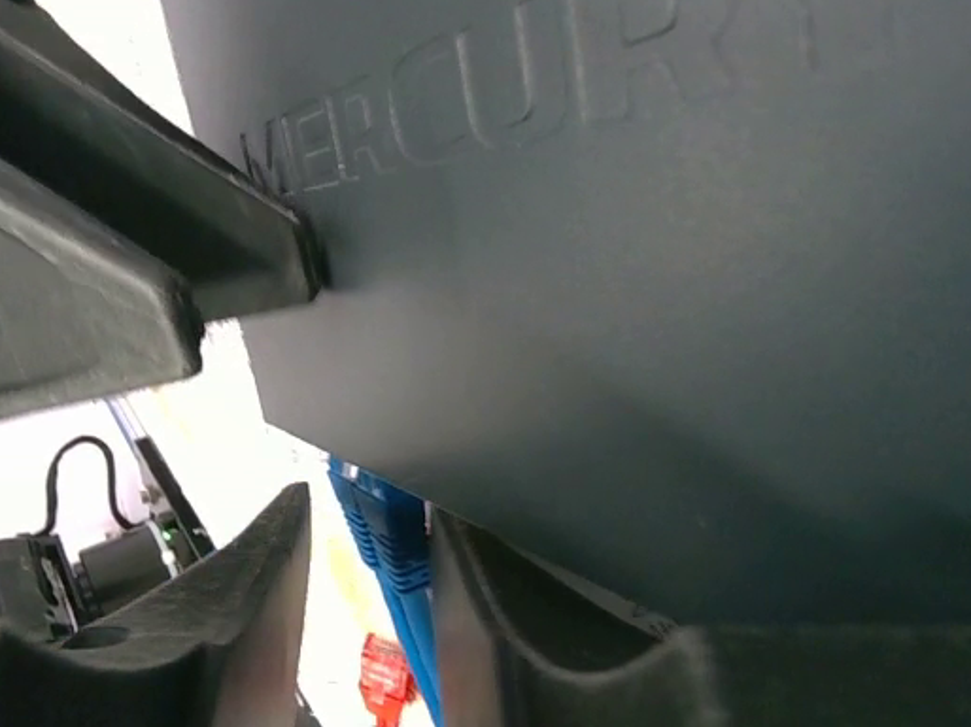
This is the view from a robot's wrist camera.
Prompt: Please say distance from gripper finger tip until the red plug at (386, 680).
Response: 68 millimetres

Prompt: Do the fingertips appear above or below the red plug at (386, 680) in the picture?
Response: above

